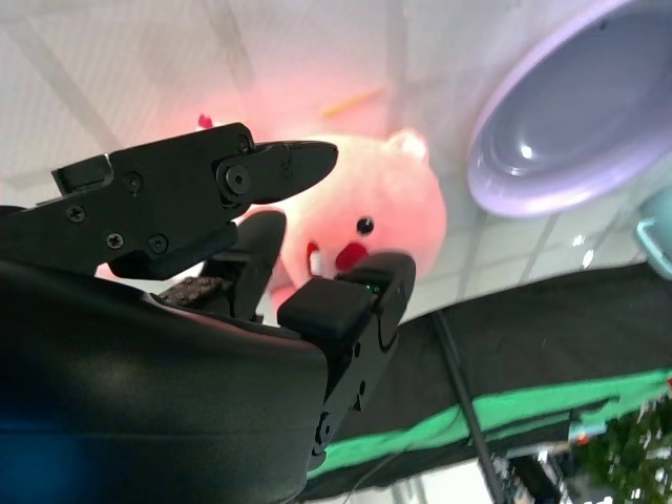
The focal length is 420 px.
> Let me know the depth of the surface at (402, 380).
approx. 0.719 metres
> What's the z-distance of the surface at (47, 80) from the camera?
approx. 0.205 metres
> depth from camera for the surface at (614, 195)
approx. 0.427 metres
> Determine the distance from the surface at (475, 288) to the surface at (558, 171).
approx. 0.210 metres
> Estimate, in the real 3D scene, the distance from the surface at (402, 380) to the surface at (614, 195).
approx. 0.441 metres
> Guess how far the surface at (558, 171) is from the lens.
approx. 0.356 metres
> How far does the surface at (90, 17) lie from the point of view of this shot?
approx. 0.188 metres
